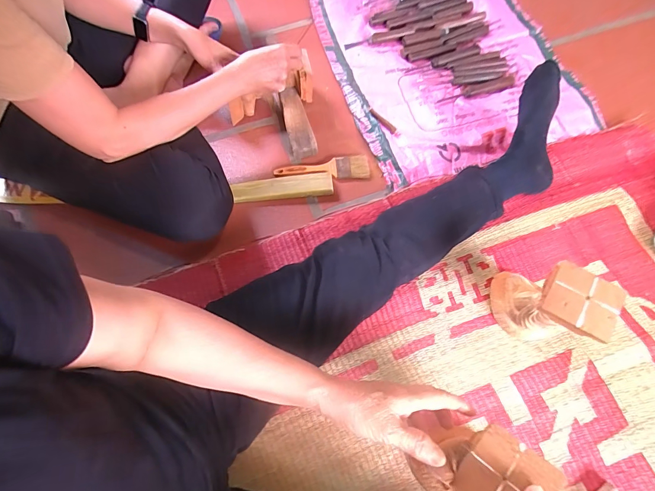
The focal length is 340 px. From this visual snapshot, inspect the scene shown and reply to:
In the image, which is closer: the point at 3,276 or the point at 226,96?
the point at 3,276

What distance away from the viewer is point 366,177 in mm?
653

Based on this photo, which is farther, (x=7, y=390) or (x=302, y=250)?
(x=302, y=250)

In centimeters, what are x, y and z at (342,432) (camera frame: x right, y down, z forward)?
(2.1, 27.3, 50.0)

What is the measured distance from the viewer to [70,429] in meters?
0.199

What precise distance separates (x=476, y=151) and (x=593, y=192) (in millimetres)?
217

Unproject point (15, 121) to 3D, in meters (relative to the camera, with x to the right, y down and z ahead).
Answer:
(-0.434, -0.172, 0.474)

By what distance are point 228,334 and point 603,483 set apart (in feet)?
1.757

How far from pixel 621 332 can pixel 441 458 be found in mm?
419

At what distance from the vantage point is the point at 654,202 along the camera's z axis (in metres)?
0.601

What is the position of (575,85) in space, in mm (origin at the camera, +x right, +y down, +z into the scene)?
(503, -325, 694)

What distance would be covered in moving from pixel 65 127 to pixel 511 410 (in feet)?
2.405

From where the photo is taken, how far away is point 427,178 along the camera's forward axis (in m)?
0.638

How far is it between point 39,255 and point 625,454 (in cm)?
71.6

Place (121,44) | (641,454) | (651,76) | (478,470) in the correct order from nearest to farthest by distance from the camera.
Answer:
(478,470), (641,454), (121,44), (651,76)

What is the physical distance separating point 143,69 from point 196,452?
671mm

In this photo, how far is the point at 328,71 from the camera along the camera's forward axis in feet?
2.449

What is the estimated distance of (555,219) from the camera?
0.597m

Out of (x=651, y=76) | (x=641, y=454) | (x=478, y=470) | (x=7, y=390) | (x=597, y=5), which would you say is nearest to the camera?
(x=7, y=390)

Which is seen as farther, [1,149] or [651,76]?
[651,76]

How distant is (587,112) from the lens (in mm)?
677

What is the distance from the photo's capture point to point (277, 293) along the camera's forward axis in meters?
0.455

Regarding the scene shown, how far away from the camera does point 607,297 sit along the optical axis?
0.389 m
